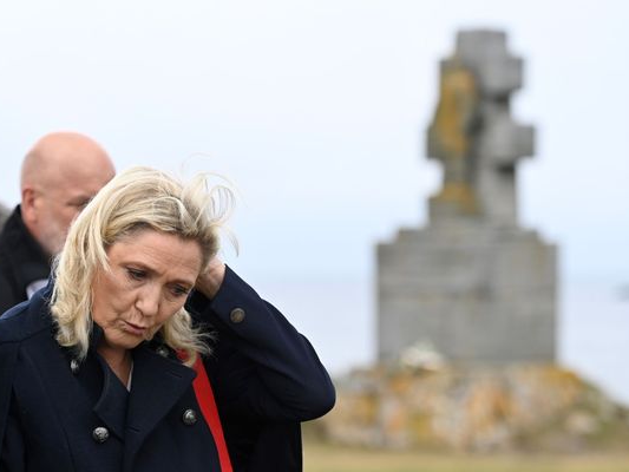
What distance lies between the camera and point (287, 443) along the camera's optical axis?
608cm

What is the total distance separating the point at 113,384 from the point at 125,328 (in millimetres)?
119

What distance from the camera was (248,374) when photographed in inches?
234

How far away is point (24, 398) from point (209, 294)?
2.46 feet

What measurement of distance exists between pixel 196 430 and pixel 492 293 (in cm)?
1945

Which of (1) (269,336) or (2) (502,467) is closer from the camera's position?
(1) (269,336)

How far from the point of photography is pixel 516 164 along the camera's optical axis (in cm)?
2521

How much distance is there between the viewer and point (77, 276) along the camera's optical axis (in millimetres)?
5317

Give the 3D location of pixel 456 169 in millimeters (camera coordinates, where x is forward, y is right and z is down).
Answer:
(25389, 1362, -641)

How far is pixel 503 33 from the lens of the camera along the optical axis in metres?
25.3

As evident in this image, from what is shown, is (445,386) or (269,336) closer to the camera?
(269,336)

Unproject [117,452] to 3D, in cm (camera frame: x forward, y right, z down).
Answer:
(536, -40, 44)

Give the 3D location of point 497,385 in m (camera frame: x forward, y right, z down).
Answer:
(23.87, 1.65, 1.35)

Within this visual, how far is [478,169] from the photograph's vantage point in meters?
25.3

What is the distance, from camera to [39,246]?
7986 mm

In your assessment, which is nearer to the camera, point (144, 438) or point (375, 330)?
point (144, 438)

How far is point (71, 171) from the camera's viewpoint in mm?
7857

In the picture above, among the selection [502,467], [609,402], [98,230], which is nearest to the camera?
[98,230]

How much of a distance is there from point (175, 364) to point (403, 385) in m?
18.6

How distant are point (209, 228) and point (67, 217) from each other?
8.26 feet

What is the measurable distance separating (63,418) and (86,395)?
0.09 meters

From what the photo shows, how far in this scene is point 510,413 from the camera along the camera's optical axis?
23713 mm

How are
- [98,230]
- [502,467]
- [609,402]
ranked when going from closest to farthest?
[98,230]
[502,467]
[609,402]
